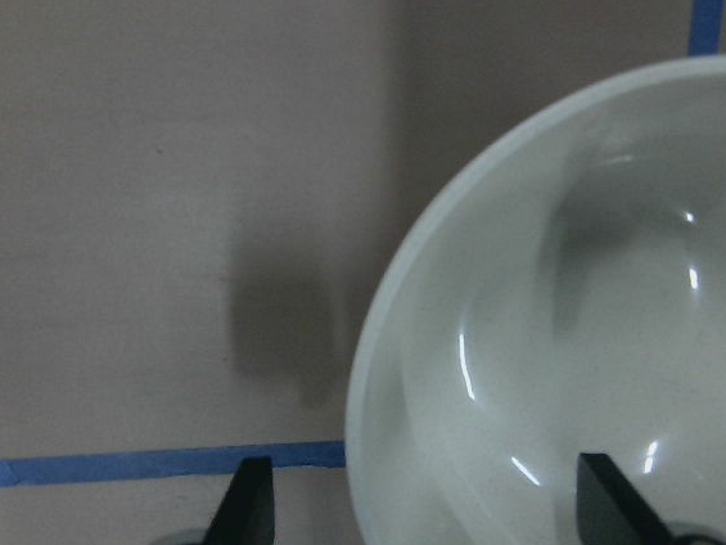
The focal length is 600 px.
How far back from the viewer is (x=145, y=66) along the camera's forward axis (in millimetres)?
170

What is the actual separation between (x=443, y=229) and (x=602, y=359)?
6.9 centimetres

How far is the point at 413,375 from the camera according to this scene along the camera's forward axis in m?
0.176

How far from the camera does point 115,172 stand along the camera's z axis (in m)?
0.177

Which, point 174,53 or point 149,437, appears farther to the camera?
point 149,437

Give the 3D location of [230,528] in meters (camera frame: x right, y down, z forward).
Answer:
(-0.026, 0.050, 0.118)

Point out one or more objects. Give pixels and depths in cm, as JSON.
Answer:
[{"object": "bowl", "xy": [578, 339], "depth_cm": 19.1}]

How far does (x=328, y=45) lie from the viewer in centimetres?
17.2

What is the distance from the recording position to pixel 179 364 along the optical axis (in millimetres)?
192

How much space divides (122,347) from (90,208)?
4.4cm

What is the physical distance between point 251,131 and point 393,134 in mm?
42

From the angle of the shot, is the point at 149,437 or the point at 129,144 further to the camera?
the point at 149,437

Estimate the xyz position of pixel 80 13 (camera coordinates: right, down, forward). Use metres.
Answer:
(-0.078, -0.072, 0.166)

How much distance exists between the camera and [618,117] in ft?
0.514

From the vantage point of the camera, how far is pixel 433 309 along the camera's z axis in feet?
0.594

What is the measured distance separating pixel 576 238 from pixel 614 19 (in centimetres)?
6.6

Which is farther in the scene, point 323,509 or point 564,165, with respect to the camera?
point 323,509

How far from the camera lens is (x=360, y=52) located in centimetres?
17.3
